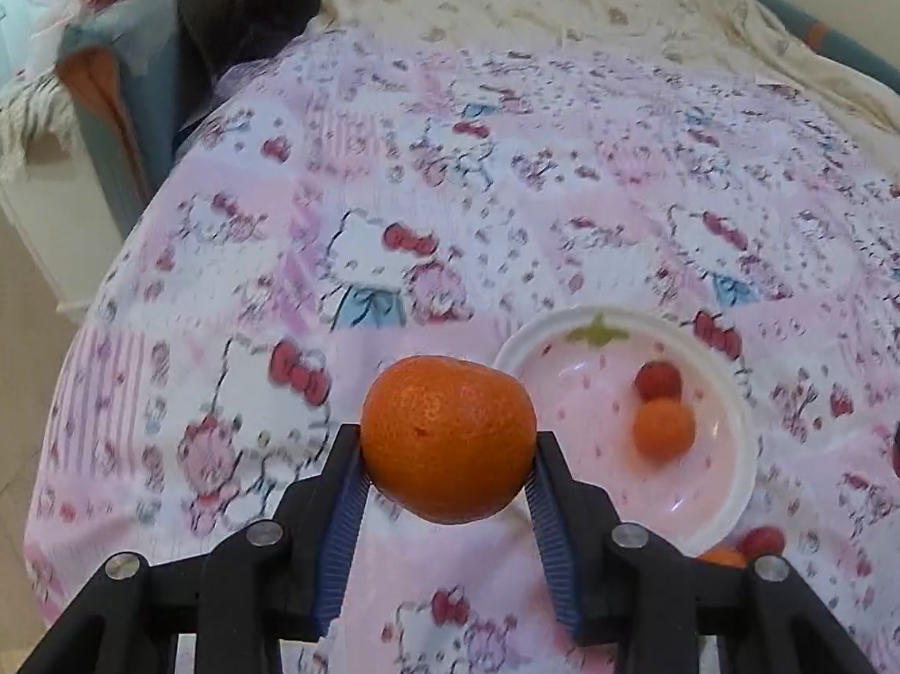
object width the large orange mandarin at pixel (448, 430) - 4.1 centimeters.
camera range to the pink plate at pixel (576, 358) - 35.1 centimeters.
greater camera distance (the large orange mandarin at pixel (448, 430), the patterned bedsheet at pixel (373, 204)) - The patterned bedsheet.
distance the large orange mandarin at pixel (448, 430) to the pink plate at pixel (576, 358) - 26.7 centimeters.
